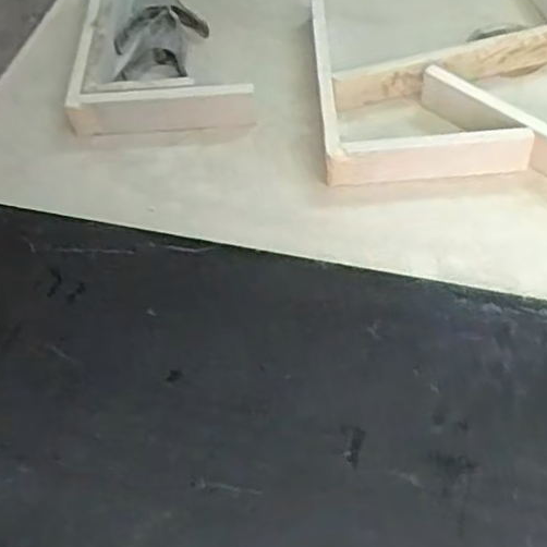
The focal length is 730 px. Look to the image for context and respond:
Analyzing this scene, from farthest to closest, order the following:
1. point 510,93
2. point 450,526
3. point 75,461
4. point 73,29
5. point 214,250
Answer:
point 73,29 → point 510,93 → point 214,250 → point 75,461 → point 450,526

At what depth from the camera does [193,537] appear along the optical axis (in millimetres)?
586

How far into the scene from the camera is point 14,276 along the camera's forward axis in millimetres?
760

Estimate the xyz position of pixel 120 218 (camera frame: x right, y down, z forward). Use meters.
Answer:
(-0.166, -0.060, 0.796)

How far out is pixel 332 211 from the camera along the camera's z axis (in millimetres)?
780

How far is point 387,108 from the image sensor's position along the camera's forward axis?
2.824 ft

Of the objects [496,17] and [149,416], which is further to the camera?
[496,17]

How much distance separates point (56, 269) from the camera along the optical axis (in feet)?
2.487

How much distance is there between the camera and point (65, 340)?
0.704m

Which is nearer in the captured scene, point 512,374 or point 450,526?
point 450,526

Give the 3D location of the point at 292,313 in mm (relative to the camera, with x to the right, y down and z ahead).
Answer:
(18, 38, 707)

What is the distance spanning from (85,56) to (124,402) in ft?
1.533

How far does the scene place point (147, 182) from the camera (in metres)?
0.823

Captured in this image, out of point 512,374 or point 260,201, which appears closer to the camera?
point 512,374

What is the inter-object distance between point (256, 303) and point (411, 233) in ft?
0.576

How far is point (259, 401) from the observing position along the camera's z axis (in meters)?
0.656

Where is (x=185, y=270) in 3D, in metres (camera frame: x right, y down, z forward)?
(-0.089, -0.003, 0.748)

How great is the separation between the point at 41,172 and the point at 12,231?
8.4 cm

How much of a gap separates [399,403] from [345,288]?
13.2 centimetres

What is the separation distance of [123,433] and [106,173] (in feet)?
1.063

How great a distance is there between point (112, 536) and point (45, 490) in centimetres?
7.6

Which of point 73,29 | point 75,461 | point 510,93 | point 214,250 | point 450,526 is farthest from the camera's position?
point 73,29

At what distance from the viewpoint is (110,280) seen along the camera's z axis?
2.444ft
